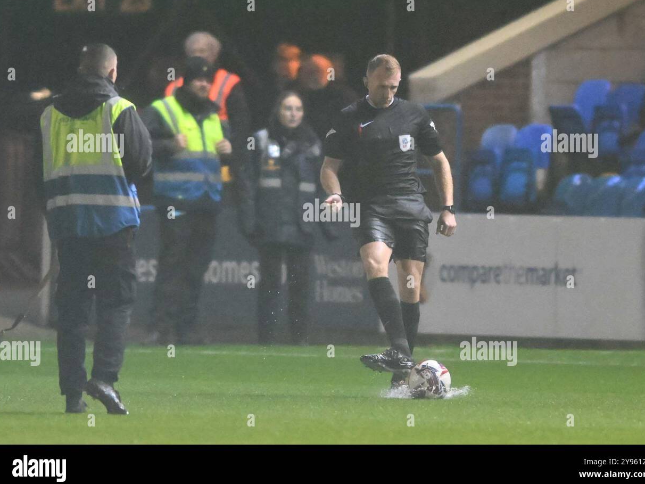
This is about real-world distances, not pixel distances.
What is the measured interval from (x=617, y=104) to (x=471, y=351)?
5572mm

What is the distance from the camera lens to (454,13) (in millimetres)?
21342

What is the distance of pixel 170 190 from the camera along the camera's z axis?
46.7ft

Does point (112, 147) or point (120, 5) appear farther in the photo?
point (120, 5)

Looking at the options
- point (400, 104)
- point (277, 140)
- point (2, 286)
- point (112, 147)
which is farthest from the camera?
point (2, 286)

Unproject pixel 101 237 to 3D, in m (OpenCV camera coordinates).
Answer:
(-1.20, -0.03, 8.62)

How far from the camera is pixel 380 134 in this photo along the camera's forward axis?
10.4m

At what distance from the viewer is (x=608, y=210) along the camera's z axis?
15.2m

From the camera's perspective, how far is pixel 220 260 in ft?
50.0

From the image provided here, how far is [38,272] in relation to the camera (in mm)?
20084

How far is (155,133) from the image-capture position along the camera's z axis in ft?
46.6

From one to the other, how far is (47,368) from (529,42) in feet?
29.3

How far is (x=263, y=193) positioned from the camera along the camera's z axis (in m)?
14.6

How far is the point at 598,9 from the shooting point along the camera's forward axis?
755 inches

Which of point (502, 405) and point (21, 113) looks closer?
point (502, 405)

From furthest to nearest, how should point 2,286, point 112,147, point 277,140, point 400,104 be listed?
1. point 2,286
2. point 277,140
3. point 400,104
4. point 112,147

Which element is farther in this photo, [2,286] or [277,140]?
[2,286]

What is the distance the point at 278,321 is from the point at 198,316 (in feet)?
2.92

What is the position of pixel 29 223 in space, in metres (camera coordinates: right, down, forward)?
(-3.91, -0.24, 21.19)

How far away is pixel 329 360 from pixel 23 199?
9.81 metres

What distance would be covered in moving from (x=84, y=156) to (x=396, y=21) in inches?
505

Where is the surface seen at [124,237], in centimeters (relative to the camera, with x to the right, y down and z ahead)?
(-108, -3, 867)
